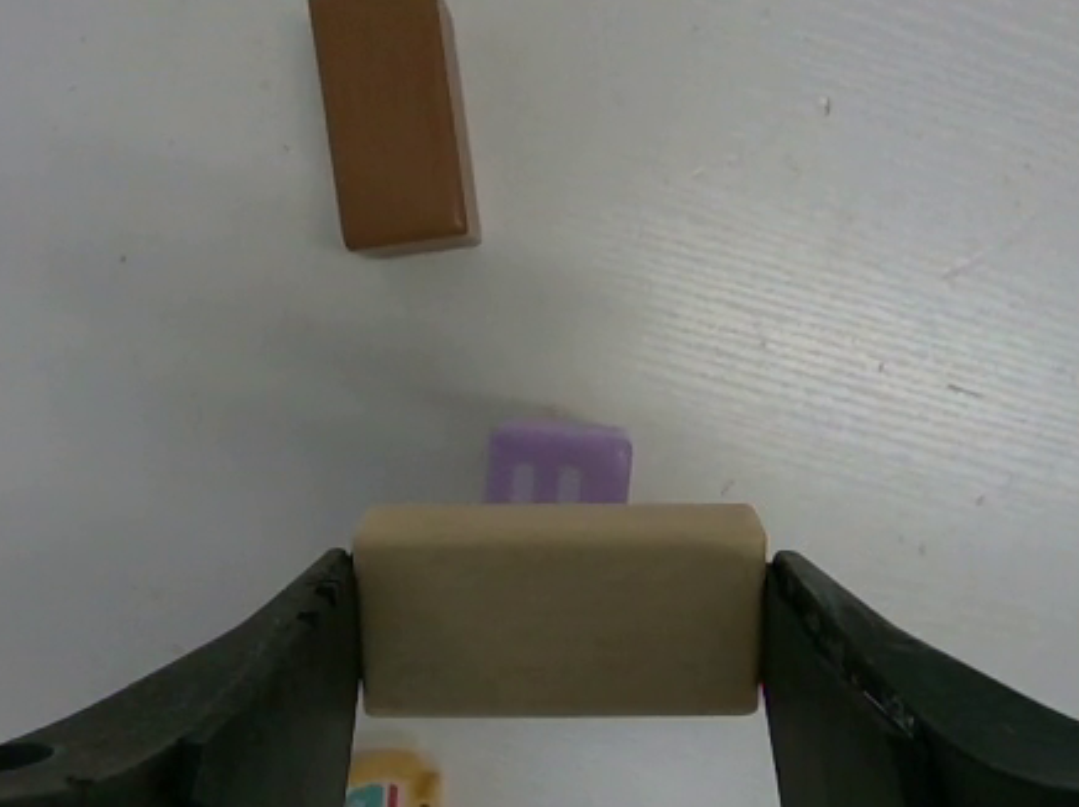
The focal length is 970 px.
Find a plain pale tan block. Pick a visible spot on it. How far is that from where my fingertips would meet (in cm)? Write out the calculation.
Where the fingertips would meet: at (561, 571), depth ≈ 14.9 cm
Plain pale tan block: at (559, 635), depth ≈ 14.1 cm
Ahead = object depth − fingertip depth = 14.1 − 14.9 = -0.8 cm
Right of the fingertips ≈ 0.0 cm
Down from the fingertips ≈ 0.8 cm
Distance = √(ahead² + right² + down²) = √((-0.8)² + 0.0² + 0.8²) = 1.1 cm
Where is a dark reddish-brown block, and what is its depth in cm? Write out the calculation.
Location: (393, 114)
Opposite edges: (328, 128), (462, 108)
Size in pixels = √((462 − 328)² + (128 − 108)²) = 135 px
Actual size ≈ 3.1 cm
Depth = focal length × actual size ÷ size in pixels = 970 × 3.1 ÷ 135 = 22.3 cm
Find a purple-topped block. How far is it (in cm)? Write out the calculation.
Location: (564, 462)
Opposite edges: (487, 461), (630, 461)
Size in pixels = 630 − 487 = 143 px
Actual size ≈ 3.2 cm
Depth = focal length × actual size ÷ size in pixels = 970 × 3.2 ÷ 143 = 21.7 cm
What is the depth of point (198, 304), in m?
0.257
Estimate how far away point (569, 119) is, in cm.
25.1
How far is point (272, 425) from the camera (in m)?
0.260
